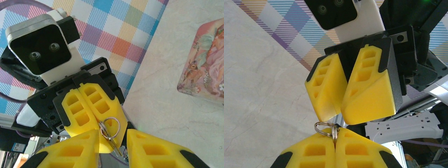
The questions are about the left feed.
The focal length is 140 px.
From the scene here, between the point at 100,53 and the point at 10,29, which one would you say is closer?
the point at 10,29

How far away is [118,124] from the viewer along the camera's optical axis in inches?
4.26

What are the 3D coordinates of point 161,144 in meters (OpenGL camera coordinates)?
(0.026, -0.031, -0.070)

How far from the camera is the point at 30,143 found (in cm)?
94.2

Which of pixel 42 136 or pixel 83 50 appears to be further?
pixel 83 50

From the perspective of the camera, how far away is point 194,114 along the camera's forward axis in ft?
1.248

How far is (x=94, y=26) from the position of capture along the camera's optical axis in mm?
717

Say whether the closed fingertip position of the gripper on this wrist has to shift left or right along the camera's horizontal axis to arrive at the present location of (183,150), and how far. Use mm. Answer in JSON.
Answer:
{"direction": "right", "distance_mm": 33}

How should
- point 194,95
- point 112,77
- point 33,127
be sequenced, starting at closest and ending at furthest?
point 112,77
point 194,95
point 33,127

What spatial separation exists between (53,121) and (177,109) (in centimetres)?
39.7

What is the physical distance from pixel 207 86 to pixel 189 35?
0.926 ft

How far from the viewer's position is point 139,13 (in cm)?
74.8

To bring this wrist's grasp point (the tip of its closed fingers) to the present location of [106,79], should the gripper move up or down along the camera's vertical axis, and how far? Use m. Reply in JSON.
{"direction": "up", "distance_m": 0.042}

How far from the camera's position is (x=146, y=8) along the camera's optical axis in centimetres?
74.9

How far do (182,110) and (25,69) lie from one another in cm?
42.1

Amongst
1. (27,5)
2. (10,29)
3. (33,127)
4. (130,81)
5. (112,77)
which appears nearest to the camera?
(10,29)

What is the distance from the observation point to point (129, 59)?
32.13 inches

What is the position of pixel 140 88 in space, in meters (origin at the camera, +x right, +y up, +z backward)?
(0.151, -0.023, -0.680)

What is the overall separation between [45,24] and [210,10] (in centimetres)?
53.0

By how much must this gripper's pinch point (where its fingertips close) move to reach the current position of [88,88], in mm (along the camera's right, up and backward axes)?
(-23, 31, -40)

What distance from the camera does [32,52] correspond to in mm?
115

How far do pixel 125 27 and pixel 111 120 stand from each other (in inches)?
28.92

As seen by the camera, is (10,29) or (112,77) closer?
(10,29)

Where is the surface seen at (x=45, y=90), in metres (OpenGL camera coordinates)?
(-0.068, -0.007, -0.143)

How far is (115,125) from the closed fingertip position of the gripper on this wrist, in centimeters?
1.5

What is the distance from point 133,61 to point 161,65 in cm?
26.0

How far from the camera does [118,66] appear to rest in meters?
0.813
